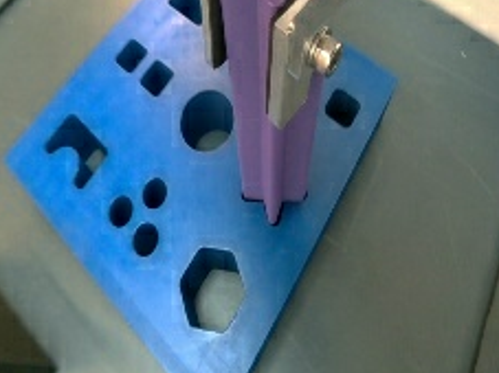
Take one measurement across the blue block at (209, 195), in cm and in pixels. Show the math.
True size ≈ 23.1 cm
Edges: (50, 105), (310, 252)
Size in pixels = √((310 - 50)² + (252 - 105)²) = 299 px
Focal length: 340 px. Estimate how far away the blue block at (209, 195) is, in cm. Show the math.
Depth = focal length × true size / size in pixels = 340 × 23.1 / 299 = 26.3 cm
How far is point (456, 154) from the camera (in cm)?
29.6
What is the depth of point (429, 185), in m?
0.288
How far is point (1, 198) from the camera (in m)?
0.319
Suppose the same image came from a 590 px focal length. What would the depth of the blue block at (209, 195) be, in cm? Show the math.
Depth = focal length × true size / size in pixels = 590 × 23.1 / 299 = 45.6 cm
